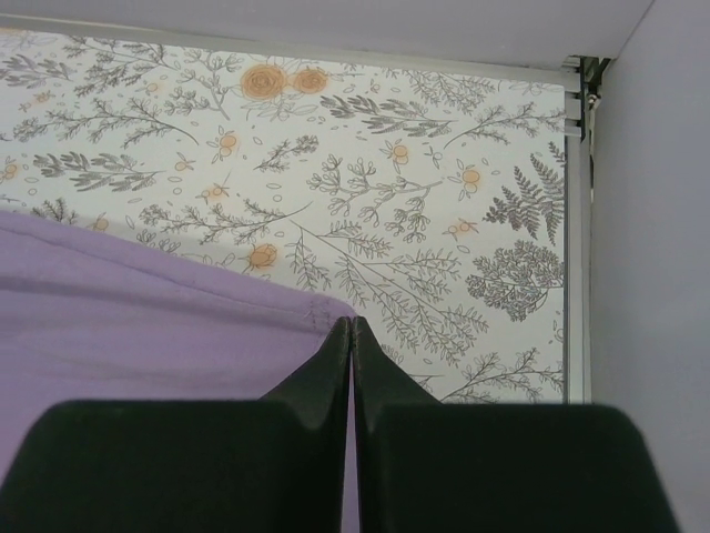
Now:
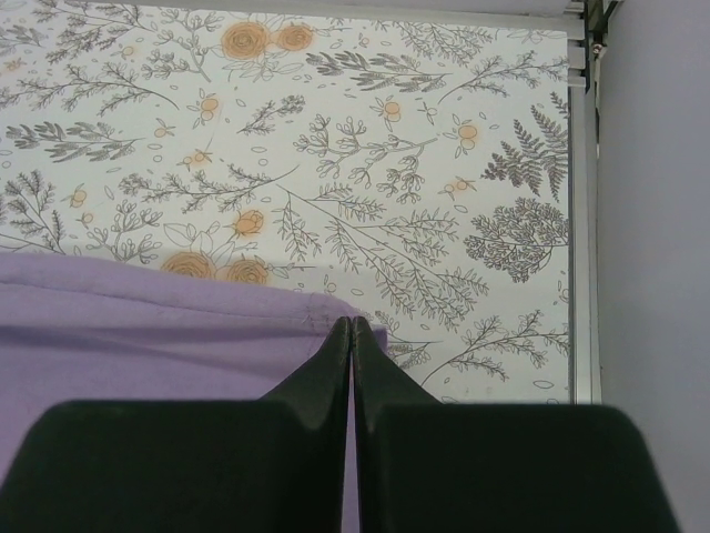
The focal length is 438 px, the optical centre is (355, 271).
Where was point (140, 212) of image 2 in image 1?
[159, 242]
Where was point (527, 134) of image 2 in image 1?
[526, 181]
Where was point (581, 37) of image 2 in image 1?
[577, 89]
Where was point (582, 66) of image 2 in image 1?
[578, 116]
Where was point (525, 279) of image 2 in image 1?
[522, 318]
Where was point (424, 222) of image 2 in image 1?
[428, 261]
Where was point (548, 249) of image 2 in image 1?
[544, 290]
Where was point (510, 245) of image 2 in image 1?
[509, 286]
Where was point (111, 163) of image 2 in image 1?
[132, 194]
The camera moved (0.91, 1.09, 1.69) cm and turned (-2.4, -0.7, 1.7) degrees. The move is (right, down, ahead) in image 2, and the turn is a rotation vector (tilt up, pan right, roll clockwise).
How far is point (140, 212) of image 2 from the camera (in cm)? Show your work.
Match in image 1: (159, 242)
Lens distortion: small
Without the rotation = (159, 242) rotated by (2.4, 0.7, -1.7) degrees = (164, 229)
Shift in x = 164 − 140 = 24 px
Pixels from centre = 164 − 355 = -191 px
Depth = (focal length × move right − pixels from centre × move ahead) ÷ shift = (438 × 0.91 − (-191) × 1.69) ÷ 24 = (398.58 − (-322.79)) ÷ 24 = 721.37 ÷ 24 = 30.1 cm
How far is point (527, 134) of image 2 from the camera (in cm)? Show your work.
Match in image 1: (526, 181)
Lens distortion: small
Without the rotation = (526, 181) rotated by (2.4, 0.7, -1.7) degrees = (531, 156)
Shift in y = 156 − 134 = 22 px
Pixels from centre = 156 − 271 = -115 px
Depth = (focal length × move down − pixels from centre × move ahead) ÷ shift = (438 × 1.09 − (-115) × 1.69) ÷ 22 = (477.42 − (-194.35)) ÷ 22 = 671.77 ÷ 22 = 30.5 cm
